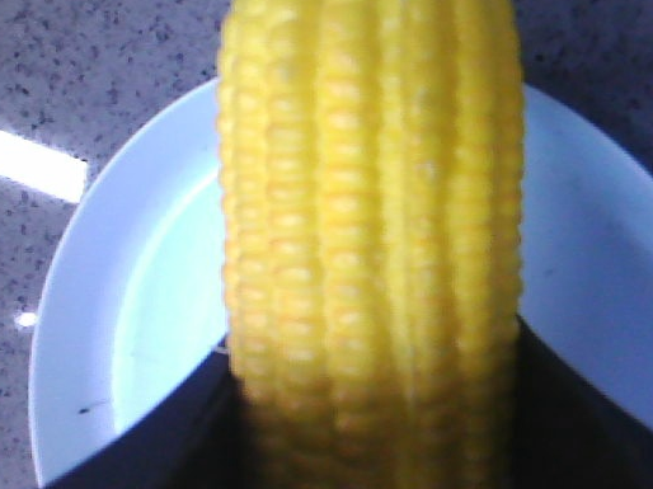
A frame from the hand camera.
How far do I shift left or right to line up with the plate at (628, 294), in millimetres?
Just about 57 millimetres right.
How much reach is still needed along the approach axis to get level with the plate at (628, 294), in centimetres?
3.0 centimetres forward.
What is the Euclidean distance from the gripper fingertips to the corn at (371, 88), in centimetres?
Approximately 5.4 centimetres.
